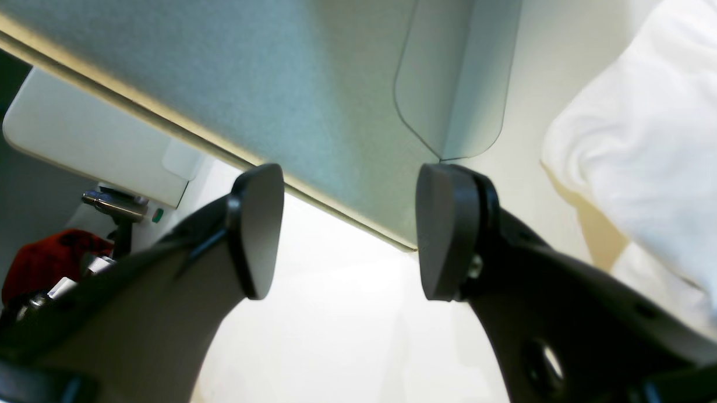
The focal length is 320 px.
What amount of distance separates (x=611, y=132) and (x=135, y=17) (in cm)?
32.9

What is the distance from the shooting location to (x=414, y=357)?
0.290 metres

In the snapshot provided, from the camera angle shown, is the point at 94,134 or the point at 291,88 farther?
the point at 94,134

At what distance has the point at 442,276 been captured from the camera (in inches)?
3.40

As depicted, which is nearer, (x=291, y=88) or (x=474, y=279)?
(x=474, y=279)

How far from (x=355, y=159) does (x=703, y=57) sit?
0.271 metres

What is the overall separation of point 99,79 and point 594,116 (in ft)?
1.128

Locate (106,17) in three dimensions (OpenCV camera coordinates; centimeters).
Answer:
(-11.9, -8.7, 14.9)

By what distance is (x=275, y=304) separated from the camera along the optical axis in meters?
0.496

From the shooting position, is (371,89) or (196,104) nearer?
(196,104)

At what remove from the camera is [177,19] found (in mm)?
170

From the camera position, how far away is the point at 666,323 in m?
0.051

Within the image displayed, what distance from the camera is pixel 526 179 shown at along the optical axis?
0.939 feet

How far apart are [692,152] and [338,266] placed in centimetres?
35.4

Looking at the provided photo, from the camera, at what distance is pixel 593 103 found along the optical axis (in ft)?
0.883

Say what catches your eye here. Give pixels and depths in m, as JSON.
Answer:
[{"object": "t-shirt", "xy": [640, 137], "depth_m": 0.234}, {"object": "grey panel", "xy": [275, 78], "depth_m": 0.215}]

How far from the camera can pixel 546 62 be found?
0.321m

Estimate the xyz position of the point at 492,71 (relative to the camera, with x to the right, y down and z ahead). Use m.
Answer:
(0.157, -0.152, 0.368)
